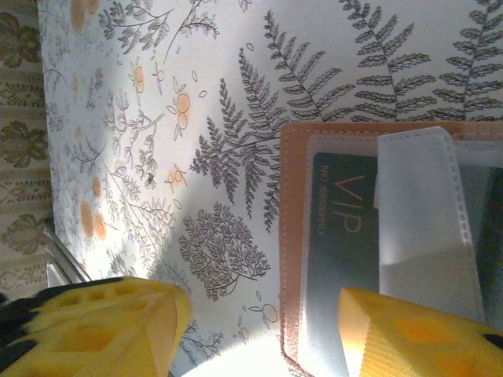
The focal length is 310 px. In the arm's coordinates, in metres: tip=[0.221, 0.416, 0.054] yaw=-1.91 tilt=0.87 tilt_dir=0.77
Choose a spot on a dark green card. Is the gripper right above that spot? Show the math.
Dark green card: pixel (343, 259)
Spot straight below the gripper: (315, 277)
Error right in the picture ≈ 0.011 m
Error up in the picture ≈ 0.010 m
Picture right, in the arm's axes = (cos(yaw), sin(yaw)) = (cos(-1.91), sin(-1.91)) = (-0.333, -0.943)
Picture up, in the arm's axes = (-sin(yaw), cos(yaw)) = (0.943, -0.333)
Move = error right × picture right + error up × picture up = 0.011 × (-0.333, -0.943) + 0.010 × (0.943, -0.333) = (0.006, -0.014) m
Target = tip + move = (0.221, 0.416) + (0.006, -0.014) = (0.227, 0.402) m
Length of the move = √(0.006² + (-0.014)²) = 0.015 m
Lined up (within 0.02 m)? 0.015 < 0.02, so yes
